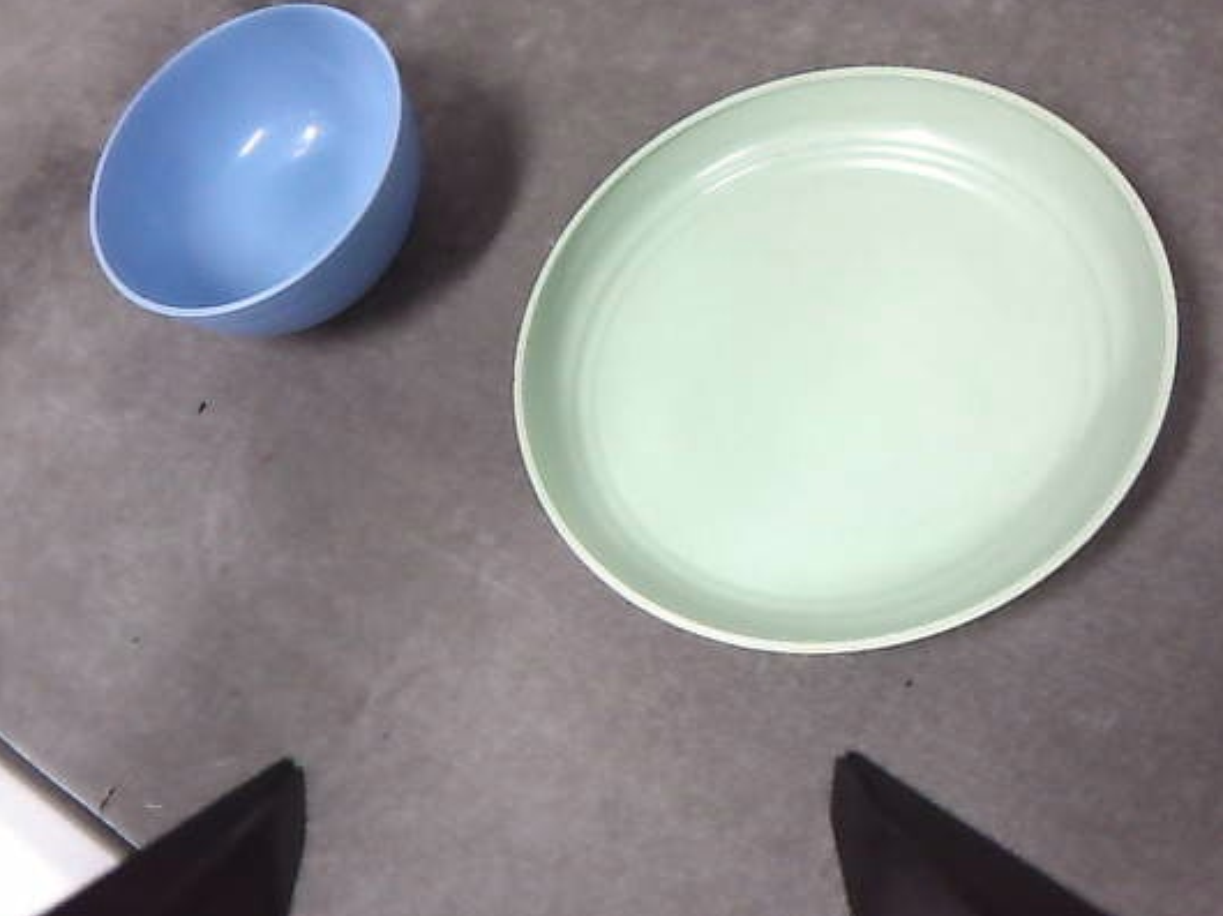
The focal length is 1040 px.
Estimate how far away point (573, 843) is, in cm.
33.1
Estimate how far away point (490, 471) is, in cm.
38.4
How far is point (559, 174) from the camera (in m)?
0.415
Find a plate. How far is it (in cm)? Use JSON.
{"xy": [845, 358], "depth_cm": 34.7}
